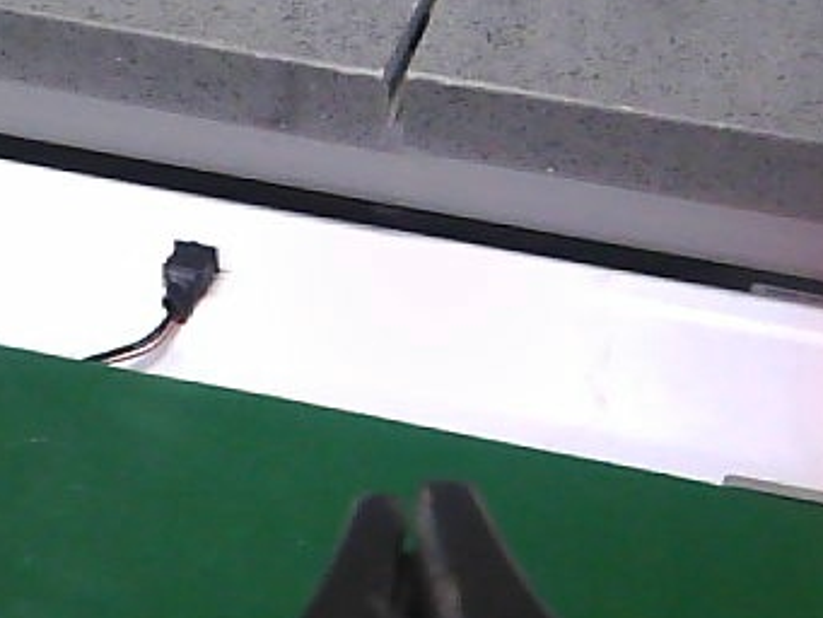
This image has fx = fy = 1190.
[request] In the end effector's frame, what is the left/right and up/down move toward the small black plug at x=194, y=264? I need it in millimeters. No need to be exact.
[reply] left by 100mm; down by 119mm
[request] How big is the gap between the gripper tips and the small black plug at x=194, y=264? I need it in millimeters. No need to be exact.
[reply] 432mm
